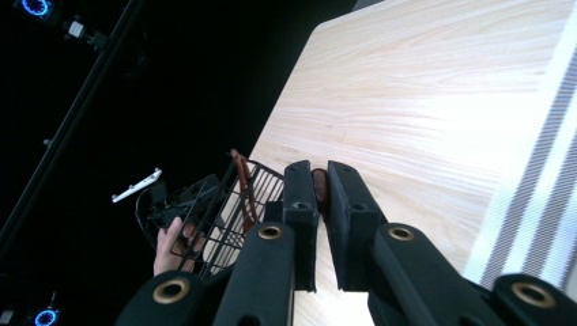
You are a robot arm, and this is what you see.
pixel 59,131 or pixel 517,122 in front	pixel 517,122
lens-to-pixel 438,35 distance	15.8 inches
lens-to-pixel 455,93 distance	13.6 inches
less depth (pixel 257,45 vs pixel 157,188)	pixel 157,188
